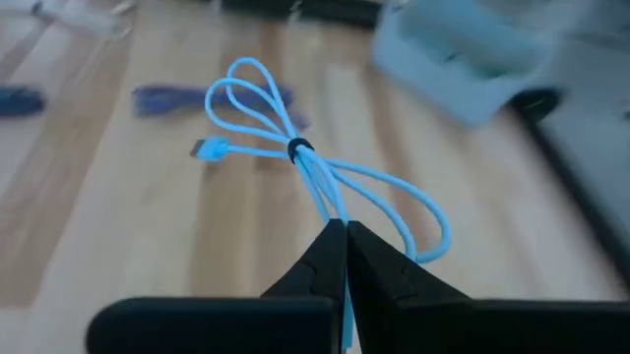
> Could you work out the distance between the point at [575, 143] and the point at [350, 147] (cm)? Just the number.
35.2
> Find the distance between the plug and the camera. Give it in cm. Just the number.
29.4
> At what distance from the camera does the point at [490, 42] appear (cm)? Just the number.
45.2
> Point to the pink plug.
no pink plug in view
